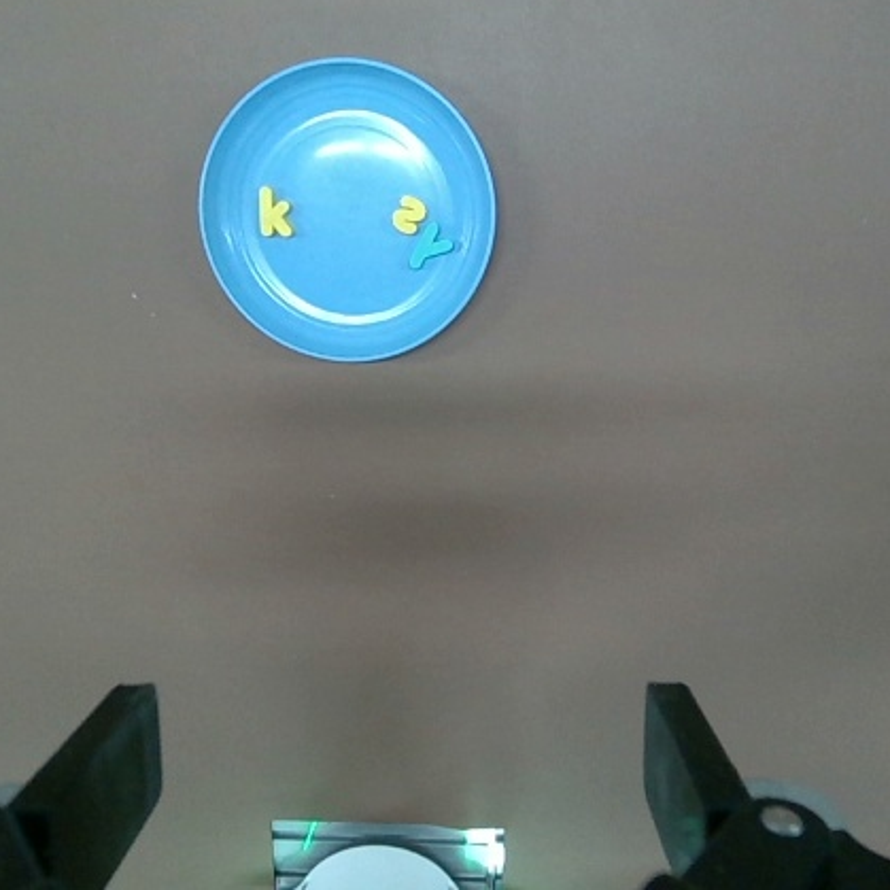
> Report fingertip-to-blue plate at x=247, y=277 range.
Approximately 17.6 inches
